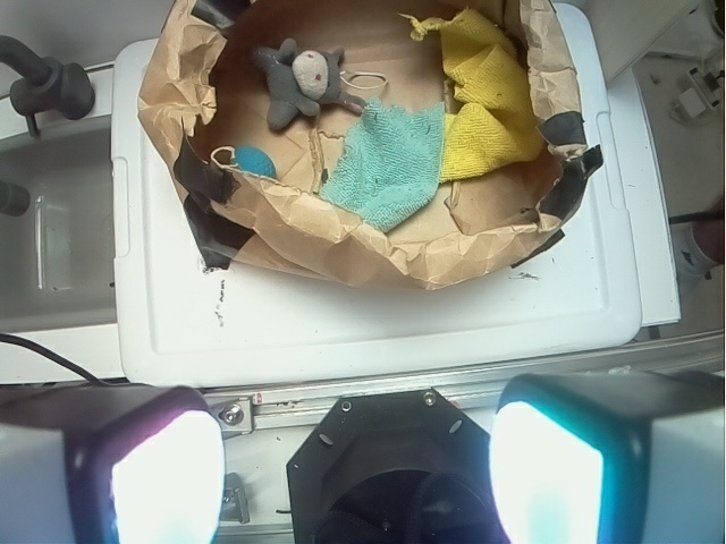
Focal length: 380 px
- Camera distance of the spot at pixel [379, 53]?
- 11.4 inches.
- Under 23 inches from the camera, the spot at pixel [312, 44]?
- Yes.
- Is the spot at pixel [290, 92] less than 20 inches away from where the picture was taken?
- Yes.
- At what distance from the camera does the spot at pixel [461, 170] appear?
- 10.7 inches.
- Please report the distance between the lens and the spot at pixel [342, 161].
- 10.9 inches.
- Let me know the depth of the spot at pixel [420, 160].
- 10.8 inches.
